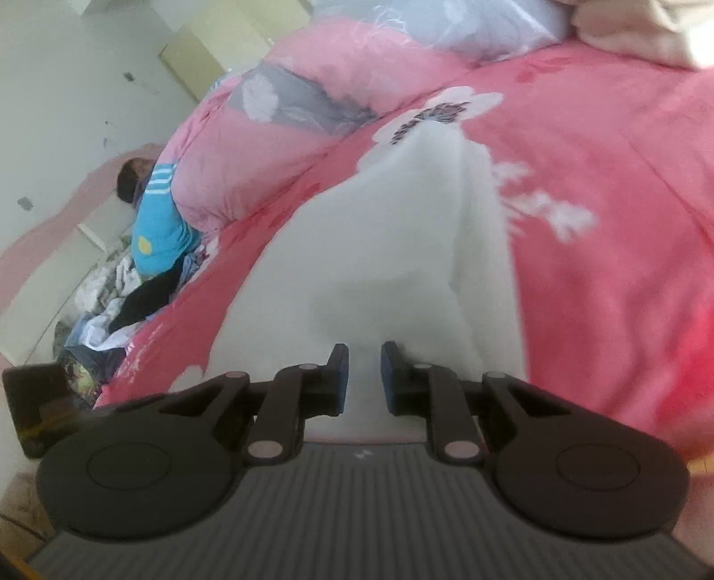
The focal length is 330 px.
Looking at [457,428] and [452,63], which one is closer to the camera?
[457,428]

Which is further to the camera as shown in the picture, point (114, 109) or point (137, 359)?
point (114, 109)

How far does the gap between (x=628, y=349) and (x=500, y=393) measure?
0.255 feet

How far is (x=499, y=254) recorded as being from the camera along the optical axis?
15.2 centimetres

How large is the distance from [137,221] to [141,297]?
0.246 m

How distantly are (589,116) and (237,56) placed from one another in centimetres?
236.2

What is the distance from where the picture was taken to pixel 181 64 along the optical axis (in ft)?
6.159

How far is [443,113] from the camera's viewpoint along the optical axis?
18.42 inches

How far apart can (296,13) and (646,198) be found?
2328 mm

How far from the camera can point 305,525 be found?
0.131ft

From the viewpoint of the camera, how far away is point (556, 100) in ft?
0.939

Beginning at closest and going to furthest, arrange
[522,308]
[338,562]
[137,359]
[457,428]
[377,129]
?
[338,562] → [457,428] → [522,308] → [137,359] → [377,129]

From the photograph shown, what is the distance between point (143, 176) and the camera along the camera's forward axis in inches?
48.36

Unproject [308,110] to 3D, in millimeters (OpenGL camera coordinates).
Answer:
(-109, 339, -614)

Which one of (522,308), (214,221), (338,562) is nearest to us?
(338,562)

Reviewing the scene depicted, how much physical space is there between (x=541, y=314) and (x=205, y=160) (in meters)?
0.722

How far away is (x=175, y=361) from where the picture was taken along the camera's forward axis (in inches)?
15.42

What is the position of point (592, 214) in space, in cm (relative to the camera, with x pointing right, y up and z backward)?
(13.0, 3.6, -15.6)

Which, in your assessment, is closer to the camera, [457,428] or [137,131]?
[457,428]

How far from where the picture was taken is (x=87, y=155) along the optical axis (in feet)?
4.072

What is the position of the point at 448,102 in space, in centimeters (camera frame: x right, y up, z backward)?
(14.1, 28.9, -48.6)

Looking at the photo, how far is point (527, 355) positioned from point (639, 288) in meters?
0.062

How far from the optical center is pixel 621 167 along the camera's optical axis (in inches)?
6.43
